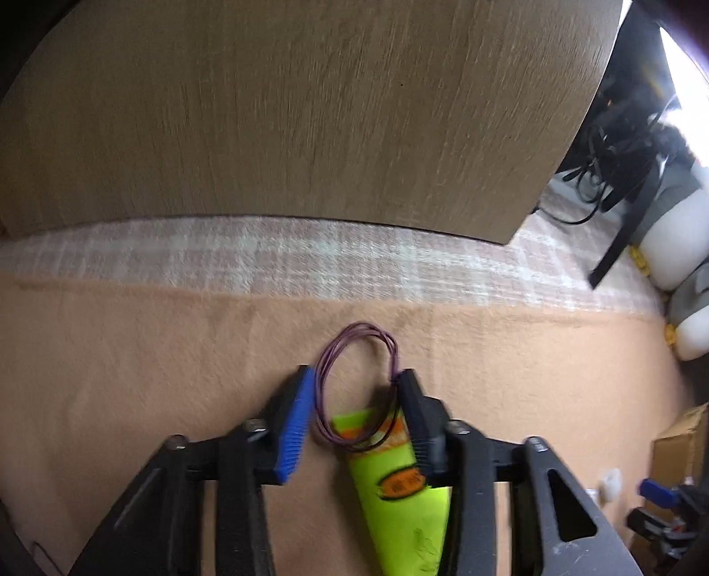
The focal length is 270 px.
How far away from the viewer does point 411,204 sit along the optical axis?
0.149 m

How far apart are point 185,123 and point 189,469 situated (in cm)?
15.0

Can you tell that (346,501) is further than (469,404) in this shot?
No

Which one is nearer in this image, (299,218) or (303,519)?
(303,519)

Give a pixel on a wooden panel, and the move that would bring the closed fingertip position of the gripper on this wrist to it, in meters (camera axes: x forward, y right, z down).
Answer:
[309,110], offset (-0.029, -0.021, -0.123)

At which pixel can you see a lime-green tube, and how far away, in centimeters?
(399, 487), 9.6 centimeters

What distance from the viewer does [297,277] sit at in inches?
5.51

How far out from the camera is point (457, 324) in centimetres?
14.2

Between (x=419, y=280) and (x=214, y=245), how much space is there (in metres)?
0.120

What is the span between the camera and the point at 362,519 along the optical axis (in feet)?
0.313

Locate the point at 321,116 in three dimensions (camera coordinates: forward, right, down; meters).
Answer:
(0.105, -0.016, -0.086)

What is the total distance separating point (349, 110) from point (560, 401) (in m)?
0.205

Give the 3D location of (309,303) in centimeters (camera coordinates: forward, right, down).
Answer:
(13.4, -2.3, 0.1)

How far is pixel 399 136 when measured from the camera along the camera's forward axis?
0.374 feet

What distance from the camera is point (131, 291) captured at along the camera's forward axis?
11.9 cm

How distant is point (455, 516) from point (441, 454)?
0.025 metres

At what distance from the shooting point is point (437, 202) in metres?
0.148

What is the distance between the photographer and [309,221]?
0.512 ft

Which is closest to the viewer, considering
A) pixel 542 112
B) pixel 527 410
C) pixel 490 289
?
pixel 542 112
